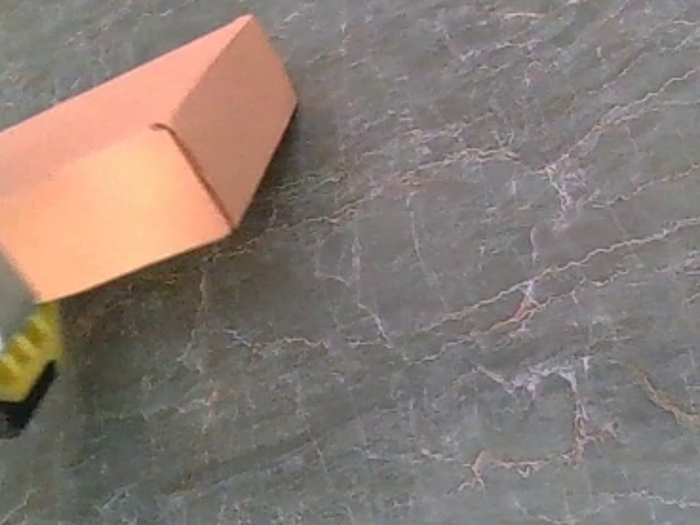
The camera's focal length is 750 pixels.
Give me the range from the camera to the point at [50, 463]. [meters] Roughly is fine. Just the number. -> 0.31
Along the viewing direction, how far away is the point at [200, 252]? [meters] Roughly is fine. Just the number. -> 0.32
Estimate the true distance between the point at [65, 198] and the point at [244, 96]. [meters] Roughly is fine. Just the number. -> 0.07
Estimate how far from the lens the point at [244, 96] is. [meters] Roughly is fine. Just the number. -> 0.28
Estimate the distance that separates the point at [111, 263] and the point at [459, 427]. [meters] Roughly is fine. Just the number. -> 0.13
